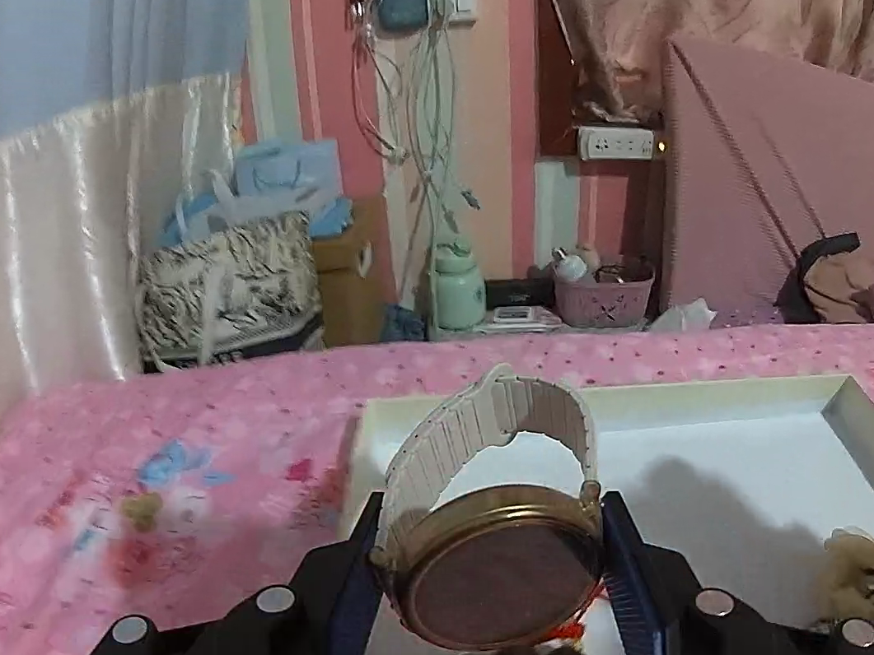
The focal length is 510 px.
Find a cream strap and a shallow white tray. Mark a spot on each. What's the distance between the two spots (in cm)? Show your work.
Cream strap: pixel (509, 402), depth ≈ 15.1 cm
Shallow white tray: pixel (733, 473), depth ≈ 27.9 cm
Gap across the image ≈ 14.8 cm
Depth gap = 27.9 - 15.1 = 12.8 cm
Distance = √(gap across the image² + depth gap²) = √(14.8² + 12.8²) = 19.6 cm
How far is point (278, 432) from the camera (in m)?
0.308
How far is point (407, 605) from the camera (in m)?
0.092
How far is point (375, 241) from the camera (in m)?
0.937
